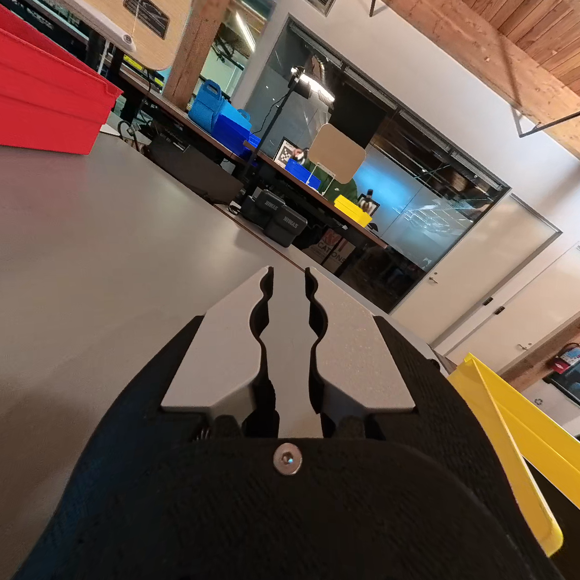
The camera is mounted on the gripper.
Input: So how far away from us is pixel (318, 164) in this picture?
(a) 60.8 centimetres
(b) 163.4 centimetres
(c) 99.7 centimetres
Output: (b) 163.4 centimetres
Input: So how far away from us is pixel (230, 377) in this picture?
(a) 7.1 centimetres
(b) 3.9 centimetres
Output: (a) 7.1 centimetres
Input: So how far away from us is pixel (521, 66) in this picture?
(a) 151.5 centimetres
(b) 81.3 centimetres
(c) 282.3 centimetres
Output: (c) 282.3 centimetres
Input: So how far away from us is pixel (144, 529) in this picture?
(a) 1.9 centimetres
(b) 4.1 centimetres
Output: (b) 4.1 centimetres
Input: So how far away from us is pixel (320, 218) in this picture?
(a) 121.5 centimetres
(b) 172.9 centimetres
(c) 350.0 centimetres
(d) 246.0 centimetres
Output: (b) 172.9 centimetres
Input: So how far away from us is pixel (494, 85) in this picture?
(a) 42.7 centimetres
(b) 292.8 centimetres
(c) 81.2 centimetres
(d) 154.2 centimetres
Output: (b) 292.8 centimetres
